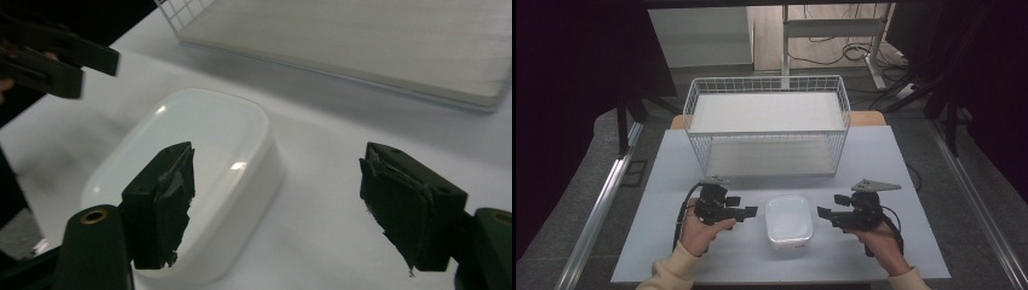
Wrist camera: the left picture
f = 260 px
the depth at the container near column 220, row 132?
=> Estimated at 7 in.
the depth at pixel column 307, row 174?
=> Estimated at 8 in.
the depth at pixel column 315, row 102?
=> Estimated at 10 in.
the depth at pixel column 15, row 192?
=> Estimated at 12 in.
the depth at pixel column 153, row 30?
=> Estimated at 18 in.
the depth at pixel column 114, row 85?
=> Estimated at 16 in.
